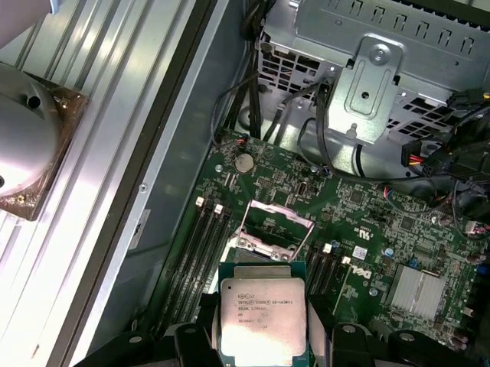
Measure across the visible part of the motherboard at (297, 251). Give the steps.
Actual span ≈ 30.6 cm
Opposite edges: (179, 229), (472, 285)
Apparent span = √((472 − 179)² + (285 − 229)²) = 298 px
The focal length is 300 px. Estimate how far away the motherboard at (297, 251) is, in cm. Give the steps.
Distance from the camera = focal length × actual span ÷ apparent span = 300 × 30.6 ÷ 298 = 30.8 cm
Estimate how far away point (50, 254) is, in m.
0.331
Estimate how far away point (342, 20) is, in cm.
24.9
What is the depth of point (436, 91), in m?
0.244
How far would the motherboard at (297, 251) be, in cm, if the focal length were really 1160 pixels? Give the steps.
Distance from the camera = focal length × actual span ÷ apparent span = 1160 × 30.6 ÷ 298 = 119.1 cm
